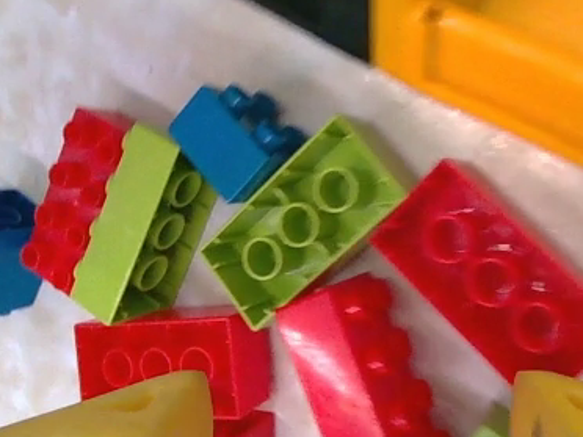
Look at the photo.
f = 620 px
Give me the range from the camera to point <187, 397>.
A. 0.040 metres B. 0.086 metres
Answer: B
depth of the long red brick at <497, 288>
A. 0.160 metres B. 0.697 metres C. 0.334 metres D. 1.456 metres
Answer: A
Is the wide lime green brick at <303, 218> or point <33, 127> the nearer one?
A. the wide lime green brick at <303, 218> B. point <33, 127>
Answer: A
